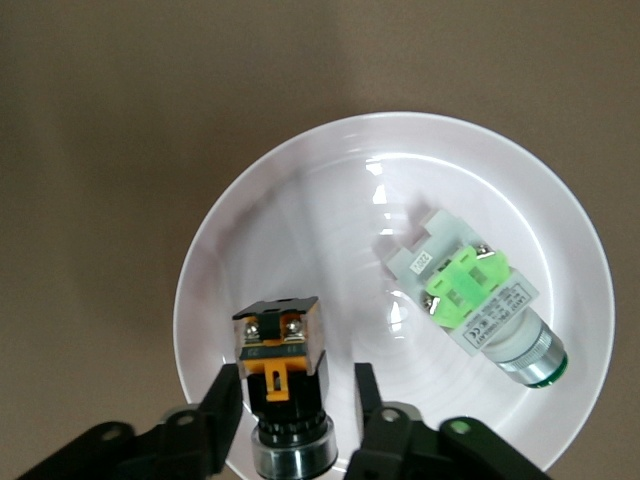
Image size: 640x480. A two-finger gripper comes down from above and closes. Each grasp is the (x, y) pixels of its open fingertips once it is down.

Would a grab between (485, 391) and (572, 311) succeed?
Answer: Yes

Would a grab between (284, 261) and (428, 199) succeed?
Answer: No

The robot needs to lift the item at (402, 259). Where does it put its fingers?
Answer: [[425, 343], [527, 249]]

